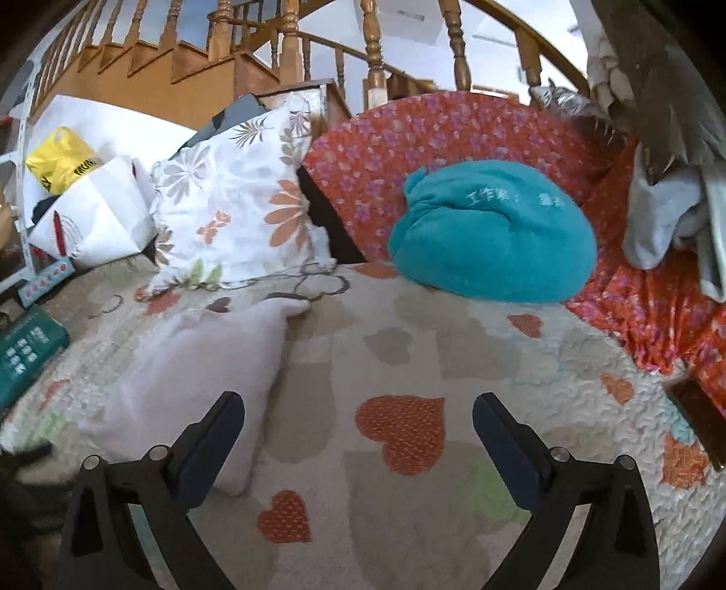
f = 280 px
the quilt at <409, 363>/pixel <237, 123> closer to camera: The quilt at <409, 363>
